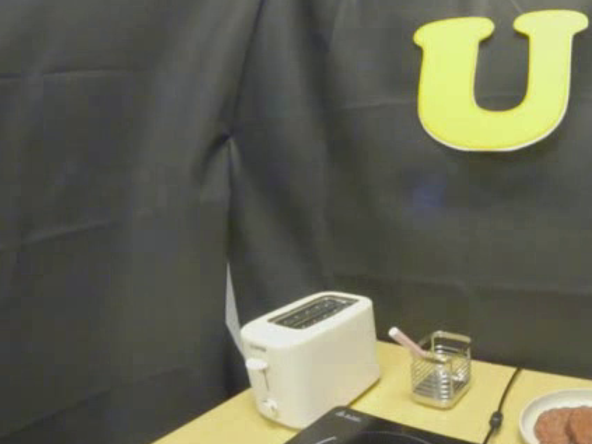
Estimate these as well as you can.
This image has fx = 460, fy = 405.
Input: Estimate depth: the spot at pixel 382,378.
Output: The spot at pixel 382,378 sits about 31.2 inches away.
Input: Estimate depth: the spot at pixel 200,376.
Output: The spot at pixel 200,376 sits about 43.4 inches away.
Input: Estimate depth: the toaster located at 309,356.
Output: The toaster located at 309,356 sits about 25.4 inches away.
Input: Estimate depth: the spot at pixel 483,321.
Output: The spot at pixel 483,321 sits about 31.9 inches away.
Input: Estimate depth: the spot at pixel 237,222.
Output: The spot at pixel 237,222 sits about 47.7 inches away.
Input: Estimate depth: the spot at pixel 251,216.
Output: The spot at pixel 251,216 sits about 46.9 inches away.
